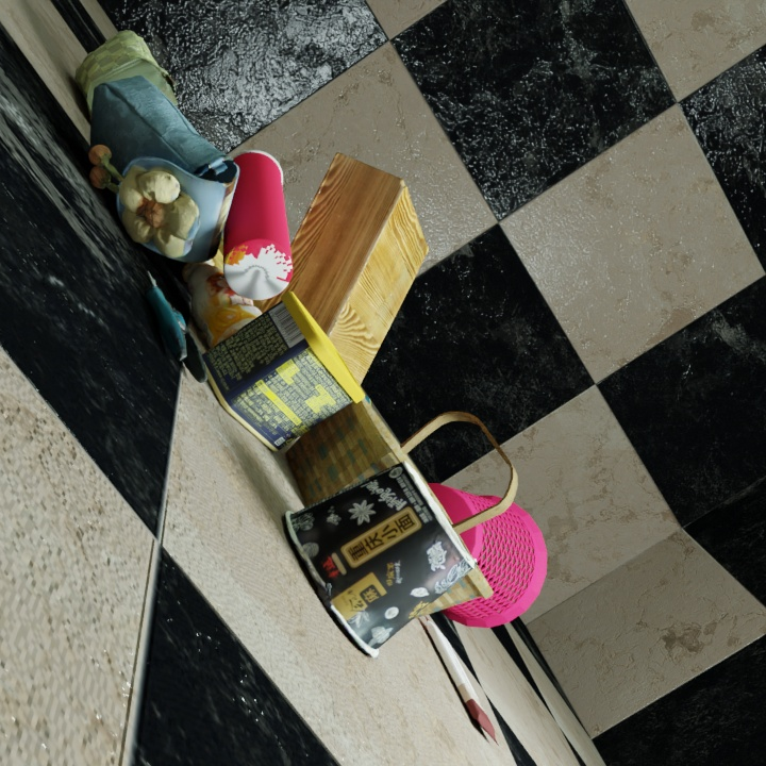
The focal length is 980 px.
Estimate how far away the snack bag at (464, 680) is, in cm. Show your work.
Endpoints: (431, 618), (495, 742)
Actual size ≈ 16.1 cm
Size in the image = sqrt((495 - 431)^2 + (742 - 618)^2) = 140 px
Distance = focal length * actual size / size in the image = 980 * 16.1 / 140 = 112.7 cm
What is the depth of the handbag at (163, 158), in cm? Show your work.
Endpoints: (88, 96), (223, 229)
Actual size ≈ 18.5 cm
Size in the image = sqrt((223 - 88)^2 + (229 - 96)^2) = 190 px
Distance = focal length * actual size / size in the image = 980 * 18.5 / 190 = 95.4 cm
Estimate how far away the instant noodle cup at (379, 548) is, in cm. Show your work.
Endpoints: (286, 513), (376, 655)
Actual size ≈ 13.8 cm
Size in the image = sqrt((376 - 286)^2 + (655 - 513)^2) = 168 px
Distance = focal length * actual size / size in the image = 980 * 13.8 / 168 = 80.5 cm
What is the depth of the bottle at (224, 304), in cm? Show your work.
Endpoints: (186, 264), (235, 333)
Actual size ≈ 8.5 cm
Size in the image = sqrt((235 - 186)^2 + (333 - 264)^2) = 85 px
Distance = focal length * actual size / size in the image = 980 * 8.5 / 85 = 98.0 cm
